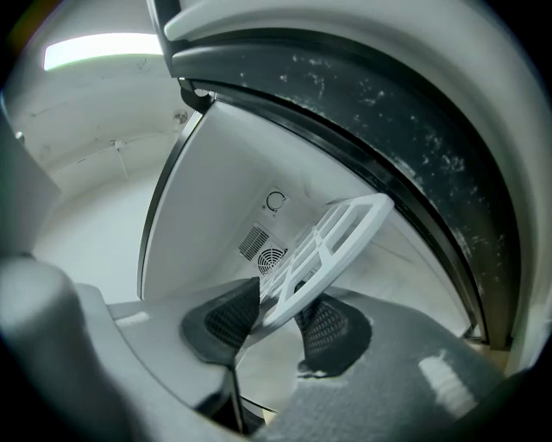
Which of the back-wall fan vent seen at 268,258 or pixel 162,231 is the shorter distance from the camera?
pixel 162,231

What's the z-distance of pixel 178,141 from the camera? (Unit: centimeters) Roughly is fine.
~11 centimeters

what is distance between the back-wall fan vent seen at 268,258 and pixel 178,141
(Unit: centimeters) Roughly is fine.
~28 centimeters

